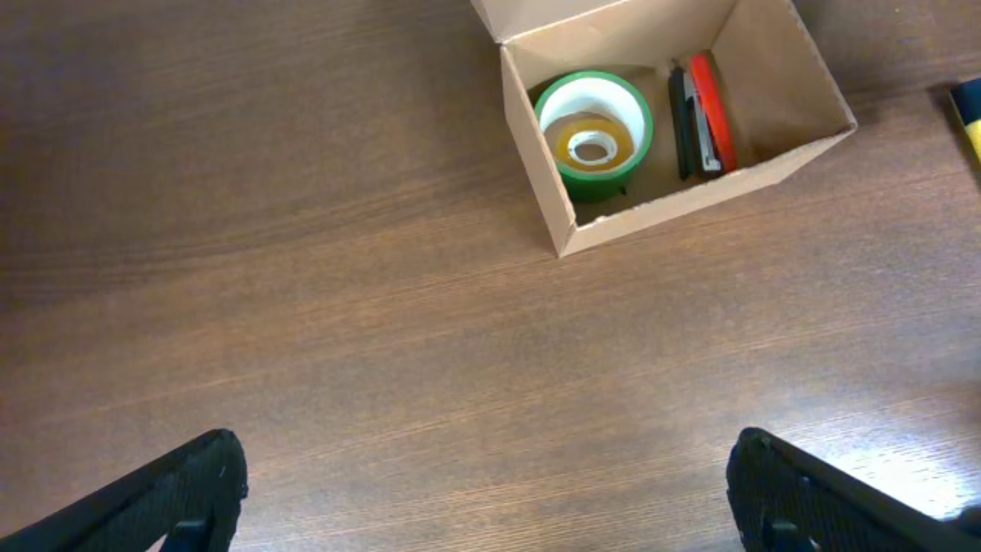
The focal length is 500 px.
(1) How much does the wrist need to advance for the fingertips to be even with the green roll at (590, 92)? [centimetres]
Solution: about 34.0 cm
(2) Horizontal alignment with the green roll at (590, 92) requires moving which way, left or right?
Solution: right
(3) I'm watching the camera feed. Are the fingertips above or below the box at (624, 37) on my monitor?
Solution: below
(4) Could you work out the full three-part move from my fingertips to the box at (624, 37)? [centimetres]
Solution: right by 10.4 cm, then up by 7.0 cm, then forward by 36.3 cm
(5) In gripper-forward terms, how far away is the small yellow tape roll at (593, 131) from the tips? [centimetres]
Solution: about 35.1 cm
